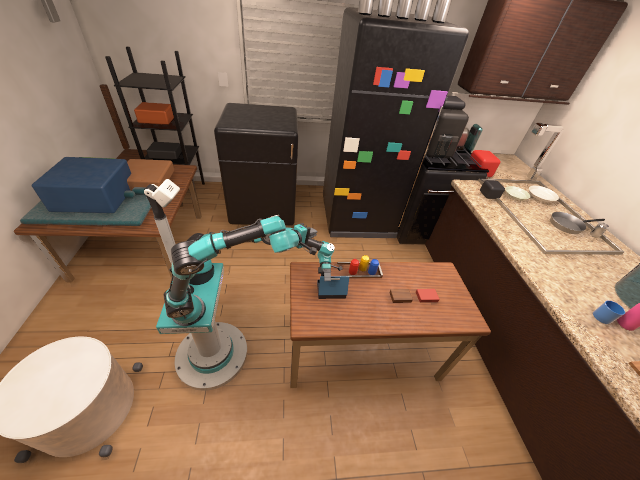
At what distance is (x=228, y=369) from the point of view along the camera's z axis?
2.21 m

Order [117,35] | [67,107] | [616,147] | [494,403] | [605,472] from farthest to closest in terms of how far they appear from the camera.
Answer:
[117,35]
[67,107]
[616,147]
[494,403]
[605,472]

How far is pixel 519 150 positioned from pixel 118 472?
185.76 inches

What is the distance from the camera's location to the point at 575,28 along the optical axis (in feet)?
7.93

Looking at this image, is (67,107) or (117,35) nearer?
(67,107)

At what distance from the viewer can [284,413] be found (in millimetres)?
2068

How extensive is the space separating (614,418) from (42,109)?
4553mm

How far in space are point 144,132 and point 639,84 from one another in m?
5.01

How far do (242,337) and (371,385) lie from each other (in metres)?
1.10

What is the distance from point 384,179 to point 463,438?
227.1 centimetres

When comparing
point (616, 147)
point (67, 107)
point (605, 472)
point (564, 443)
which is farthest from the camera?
point (67, 107)

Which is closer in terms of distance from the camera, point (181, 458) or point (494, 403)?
point (181, 458)

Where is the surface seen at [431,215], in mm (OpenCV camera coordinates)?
(1222, -268, 3191)

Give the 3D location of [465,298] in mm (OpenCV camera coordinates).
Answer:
(993, 399, 1988)

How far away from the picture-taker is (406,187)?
310.8 cm

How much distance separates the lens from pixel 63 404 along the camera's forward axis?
1.60 metres

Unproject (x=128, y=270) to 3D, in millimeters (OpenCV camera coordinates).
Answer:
(-1887, 300, 2869)

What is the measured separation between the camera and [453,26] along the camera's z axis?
7.235 feet

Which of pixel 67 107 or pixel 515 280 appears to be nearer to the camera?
pixel 515 280

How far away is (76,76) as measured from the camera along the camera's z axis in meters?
2.94

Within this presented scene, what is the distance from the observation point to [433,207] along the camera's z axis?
3.12 m

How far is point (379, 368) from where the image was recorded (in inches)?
93.38

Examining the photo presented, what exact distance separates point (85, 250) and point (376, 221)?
3122mm
